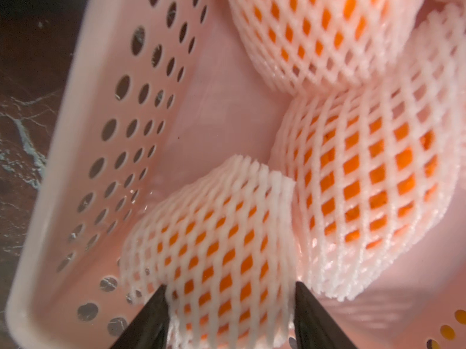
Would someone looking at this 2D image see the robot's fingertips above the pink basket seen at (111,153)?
no
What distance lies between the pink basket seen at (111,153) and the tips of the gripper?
78 mm
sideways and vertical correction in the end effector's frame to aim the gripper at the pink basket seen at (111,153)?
left 49 mm / up 59 mm
